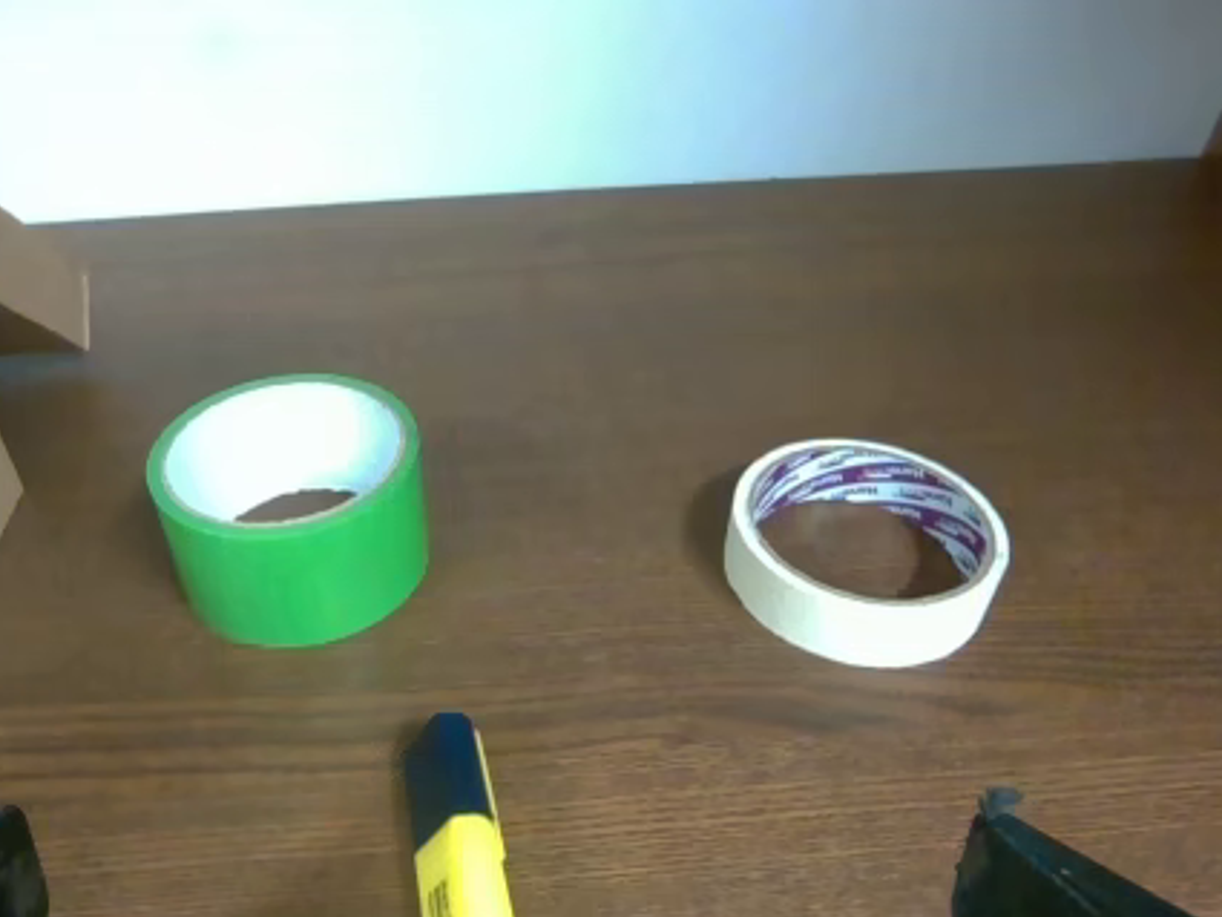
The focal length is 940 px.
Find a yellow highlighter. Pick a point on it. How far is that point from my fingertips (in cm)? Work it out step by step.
Where the fingertips would meet: pixel (498, 856), depth ≈ 9.5 cm
Yellow highlighter: pixel (464, 892), depth ≈ 22.5 cm
Ahead = object depth - fingertip depth = 22.5 - 9.5 = 13.0 cm
Right of the fingertips ≈ -0.8 cm
Down from the fingertips ≈ 5.6 cm
Straight-line distance = sqrt(ahead^2 + right^2 + down^2) = sqrt(13.0^2 + (-0.8)^2 + 5.6^2) = 14.2 cm
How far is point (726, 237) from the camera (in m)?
0.542
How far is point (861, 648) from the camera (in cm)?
29.6
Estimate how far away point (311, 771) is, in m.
0.273
